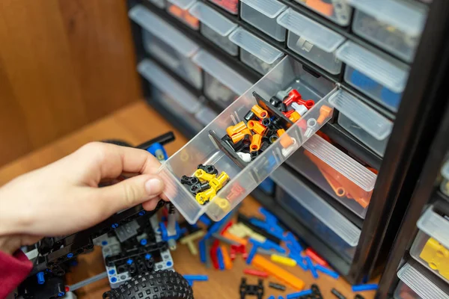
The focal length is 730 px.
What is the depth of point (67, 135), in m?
0.786
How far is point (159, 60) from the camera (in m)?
0.762
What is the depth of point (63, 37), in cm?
70.5
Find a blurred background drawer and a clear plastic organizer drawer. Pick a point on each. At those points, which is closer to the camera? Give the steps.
Blurred background drawer: pixel (316, 214), depth ≈ 64.6 cm
Clear plastic organizer drawer: pixel (236, 152), depth ≈ 58.3 cm
Comparison: 58.3 < 64.6
Answer: clear plastic organizer drawer
